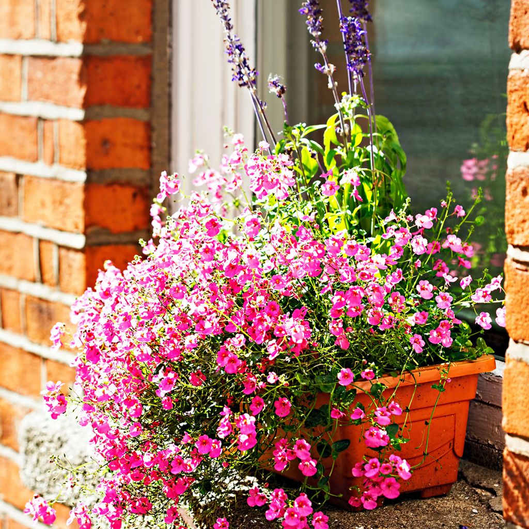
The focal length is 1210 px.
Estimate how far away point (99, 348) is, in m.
1.33
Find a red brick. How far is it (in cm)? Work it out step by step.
Location: (118, 81)
Opposite edges: (88, 80), (150, 81)
Apparent span = sqrt((150 - 88)**2 + (81 - 80)**2) = 62 px
Real span ~ 8.9 cm
Distance = focal length * real span / apparent span = 1210 * 8.9 / 62 = 173.7 cm
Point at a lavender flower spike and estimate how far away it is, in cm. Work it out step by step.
Location: (354, 45)
Opposite edges: (348, 16), (360, 78)
Apparent span = sqrt((360 - 348)**2 + (78 - 16)**2) = 63 px
Real span ~ 7.1 cm
Distance = focal length * real span / apparent span = 1210 * 7.1 / 63 = 136.4 cm
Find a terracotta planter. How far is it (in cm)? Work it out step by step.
Location: (417, 430)
Opposite edges: (300, 481), (495, 365)
Apparent span = sqrt((495 - 300)**2 + (481 - 365)**2) = 227 px
Real span ~ 25.5 cm
Distance = focal length * real span / apparent span = 1210 * 25.5 / 227 = 135.9 cm
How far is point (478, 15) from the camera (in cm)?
153.5
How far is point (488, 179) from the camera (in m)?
1.54
